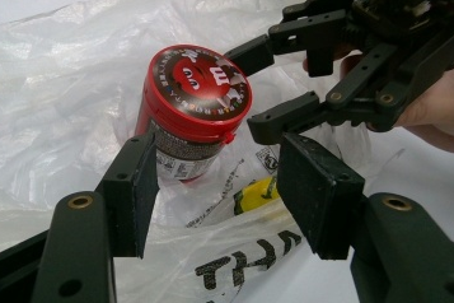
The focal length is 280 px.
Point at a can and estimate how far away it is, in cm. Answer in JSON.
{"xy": [197, 96], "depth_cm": 15.2}
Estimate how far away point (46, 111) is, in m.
0.194
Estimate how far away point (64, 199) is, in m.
0.073
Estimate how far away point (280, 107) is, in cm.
16.4
